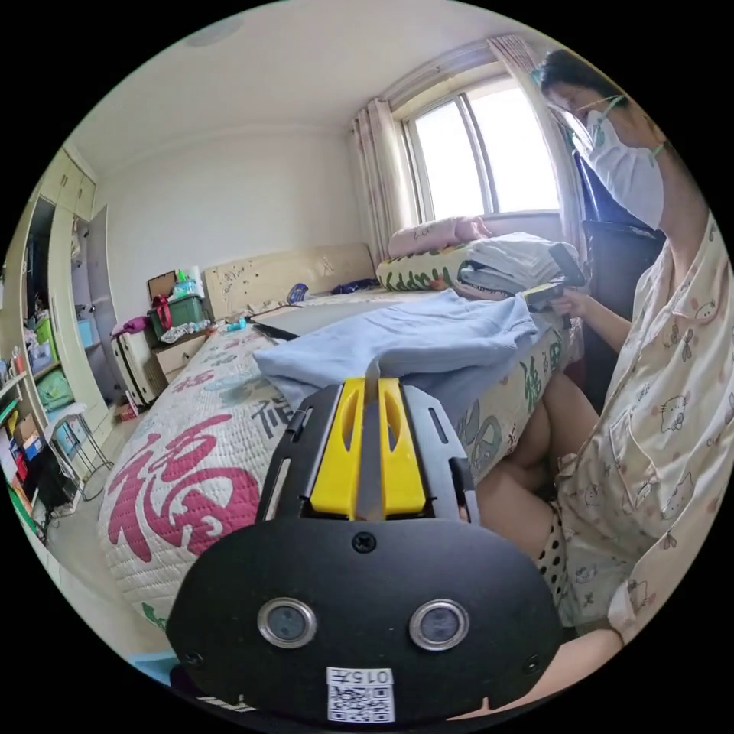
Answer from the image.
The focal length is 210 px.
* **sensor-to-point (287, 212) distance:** 229cm
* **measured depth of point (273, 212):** 219cm
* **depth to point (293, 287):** 259cm
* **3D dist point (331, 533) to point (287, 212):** 335cm
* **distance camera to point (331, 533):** 5cm
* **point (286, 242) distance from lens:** 241cm
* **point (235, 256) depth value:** 211cm
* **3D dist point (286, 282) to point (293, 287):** 11cm
